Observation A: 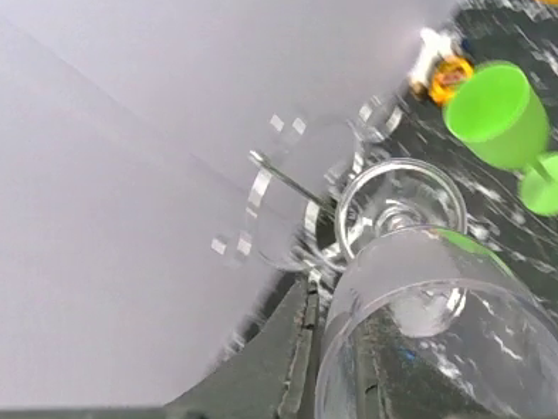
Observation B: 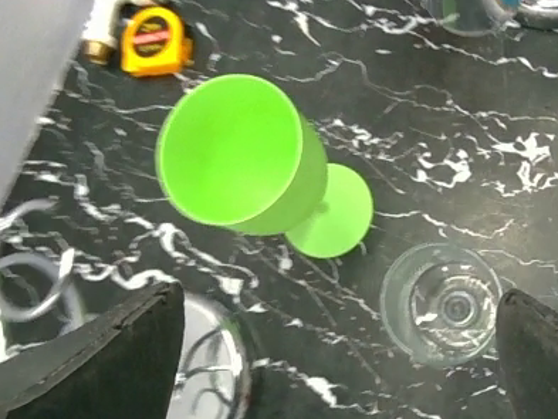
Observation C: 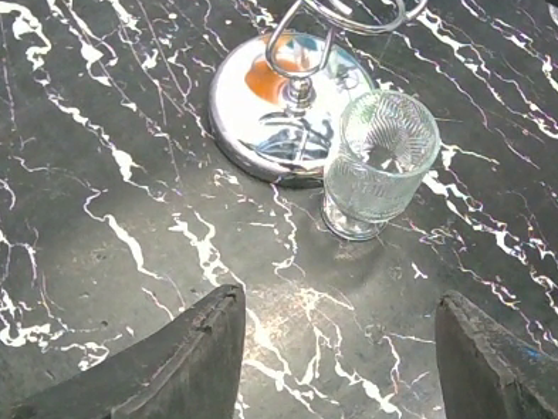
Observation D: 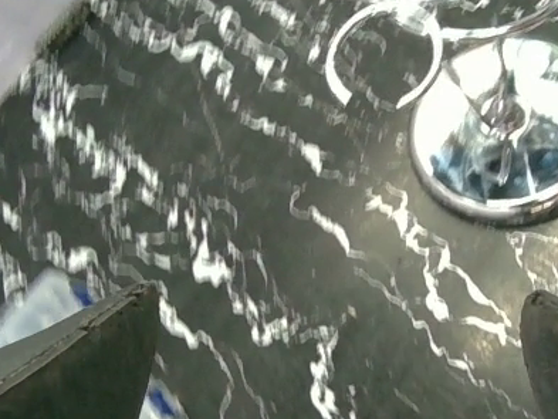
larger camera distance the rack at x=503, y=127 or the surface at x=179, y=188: surface at x=179, y=188
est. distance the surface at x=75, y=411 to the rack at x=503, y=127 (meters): 0.39
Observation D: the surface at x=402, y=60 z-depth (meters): 0.50
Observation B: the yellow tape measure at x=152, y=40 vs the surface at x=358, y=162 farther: yellow tape measure at x=152, y=40
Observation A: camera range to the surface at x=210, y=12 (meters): 0.72
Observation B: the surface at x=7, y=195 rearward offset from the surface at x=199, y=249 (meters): 0.09
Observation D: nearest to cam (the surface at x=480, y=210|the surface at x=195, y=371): surface at x=480, y=210
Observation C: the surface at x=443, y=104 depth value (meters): 0.55
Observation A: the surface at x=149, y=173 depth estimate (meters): 0.75
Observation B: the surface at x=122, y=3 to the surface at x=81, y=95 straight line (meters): 0.09
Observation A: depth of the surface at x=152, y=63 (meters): 0.71
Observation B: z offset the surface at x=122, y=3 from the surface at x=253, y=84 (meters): 0.25
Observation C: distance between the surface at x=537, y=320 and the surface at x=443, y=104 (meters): 0.21
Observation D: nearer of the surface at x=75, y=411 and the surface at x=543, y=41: surface at x=75, y=411
